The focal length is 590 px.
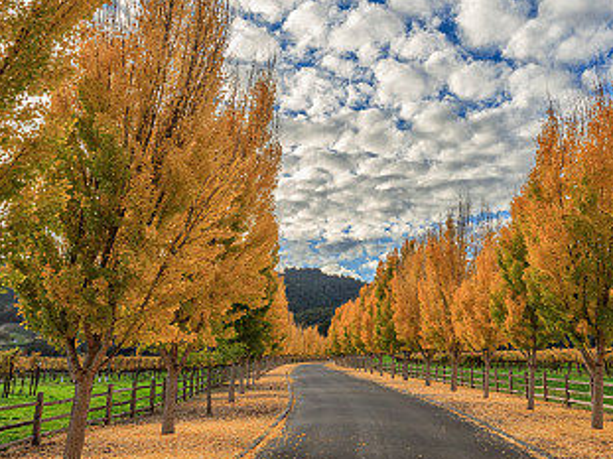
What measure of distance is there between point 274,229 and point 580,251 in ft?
41.4

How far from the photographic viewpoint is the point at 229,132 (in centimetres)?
1912

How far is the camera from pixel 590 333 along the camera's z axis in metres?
18.4

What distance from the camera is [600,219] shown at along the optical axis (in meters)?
17.0

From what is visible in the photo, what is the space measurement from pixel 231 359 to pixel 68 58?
23173mm

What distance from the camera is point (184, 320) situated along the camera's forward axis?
19.8 m

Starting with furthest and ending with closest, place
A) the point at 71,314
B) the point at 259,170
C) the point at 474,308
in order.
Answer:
the point at 474,308, the point at 259,170, the point at 71,314

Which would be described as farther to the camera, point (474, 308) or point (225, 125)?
point (474, 308)

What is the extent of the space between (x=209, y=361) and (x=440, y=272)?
16144 millimetres

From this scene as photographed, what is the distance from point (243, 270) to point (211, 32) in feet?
24.0

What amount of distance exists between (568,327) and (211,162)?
12.7 m

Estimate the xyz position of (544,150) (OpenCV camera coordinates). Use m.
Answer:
(9.17, -3.04, 20.98)

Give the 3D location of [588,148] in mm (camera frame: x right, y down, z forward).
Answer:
(9102, -2613, 17480)

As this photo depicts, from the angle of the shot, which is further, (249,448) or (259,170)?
(259,170)

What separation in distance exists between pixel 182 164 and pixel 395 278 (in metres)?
38.7

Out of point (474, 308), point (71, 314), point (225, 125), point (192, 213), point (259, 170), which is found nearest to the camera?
point (71, 314)

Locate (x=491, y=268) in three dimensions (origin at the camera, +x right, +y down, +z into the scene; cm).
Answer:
(929, 178, 2807)

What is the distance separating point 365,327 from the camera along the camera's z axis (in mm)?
67427

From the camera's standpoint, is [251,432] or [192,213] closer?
[192,213]

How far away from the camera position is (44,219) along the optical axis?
11.3m

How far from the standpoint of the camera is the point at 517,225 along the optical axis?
79.5 ft

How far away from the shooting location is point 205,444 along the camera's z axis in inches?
662

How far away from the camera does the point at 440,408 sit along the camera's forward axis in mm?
25079
